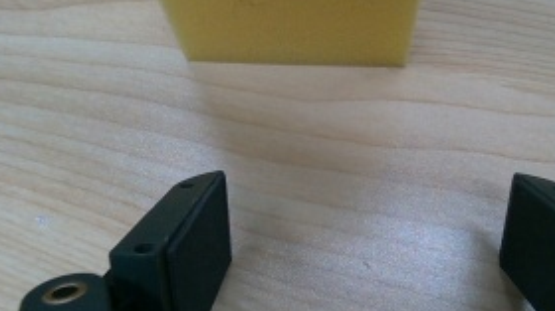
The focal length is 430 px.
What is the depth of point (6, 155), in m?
0.12
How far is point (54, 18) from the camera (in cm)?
14.7
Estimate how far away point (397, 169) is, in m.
0.12
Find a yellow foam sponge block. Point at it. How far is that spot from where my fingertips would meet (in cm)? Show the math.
Where the fingertips would meet: at (364, 213), depth ≈ 11.2 cm
Yellow foam sponge block: at (284, 4), depth ≈ 11.3 cm
Ahead = object depth - fingertip depth = 11.3 - 11.2 = 0.1 cm
Right of the fingertips ≈ -2.1 cm
Down from the fingertips ≈ -5.5 cm
Straight-line distance = √(ahead² + right² + down²) = √(0.1² + (-2.1)² + (-5.5)²) = 5.9 cm
